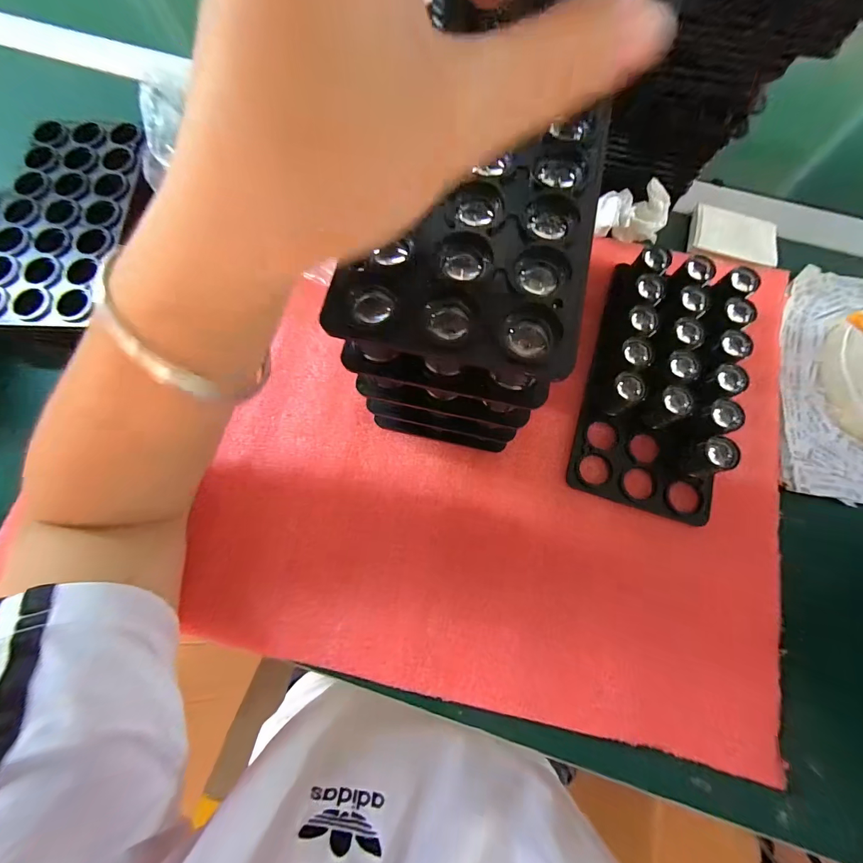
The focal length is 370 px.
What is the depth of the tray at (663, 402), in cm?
26.6
